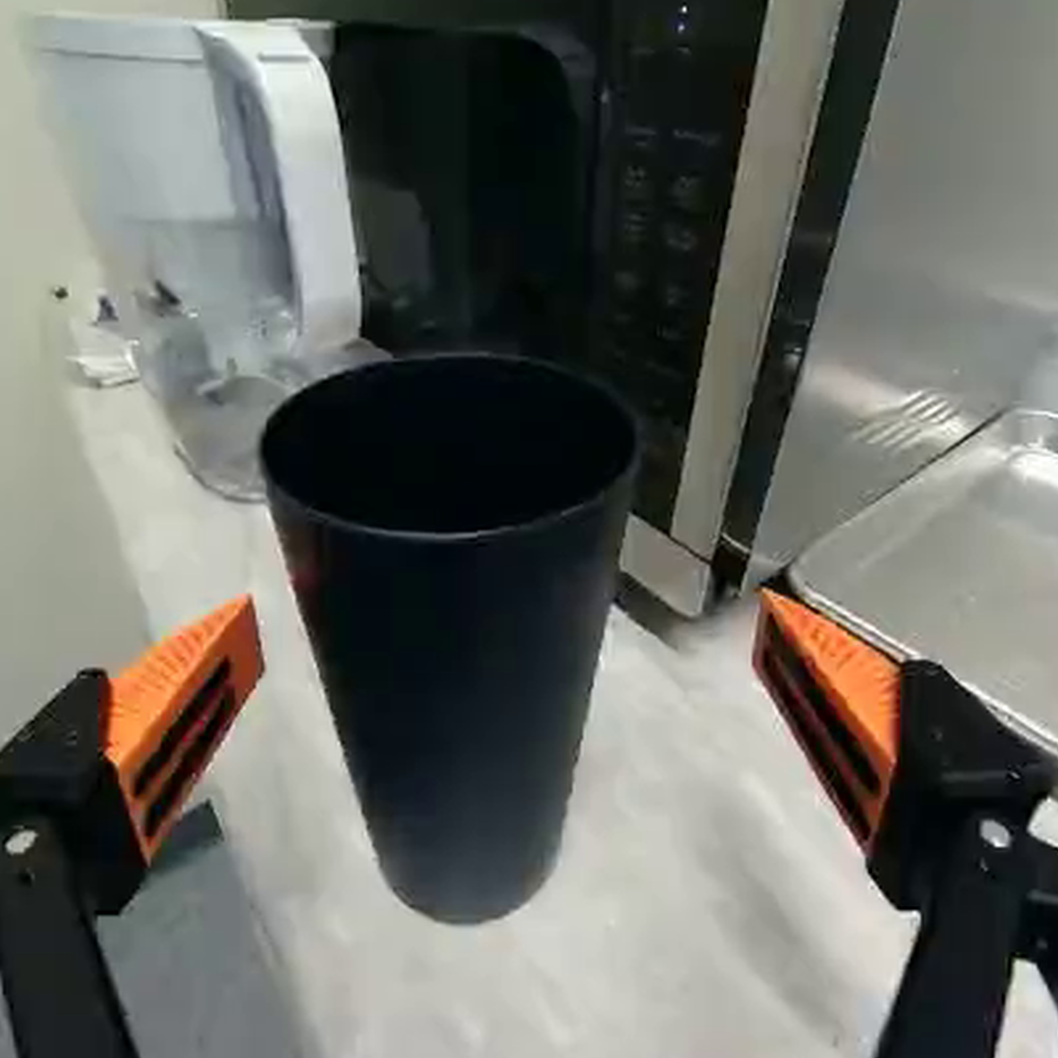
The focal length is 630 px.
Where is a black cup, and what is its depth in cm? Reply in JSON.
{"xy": [457, 671], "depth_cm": 13.4}
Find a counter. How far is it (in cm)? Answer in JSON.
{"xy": [674, 961], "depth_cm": 19.9}
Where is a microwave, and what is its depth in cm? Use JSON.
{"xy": [713, 183], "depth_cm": 20.2}
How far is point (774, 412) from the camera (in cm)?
23.4
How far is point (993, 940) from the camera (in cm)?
8.9
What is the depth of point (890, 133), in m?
0.190
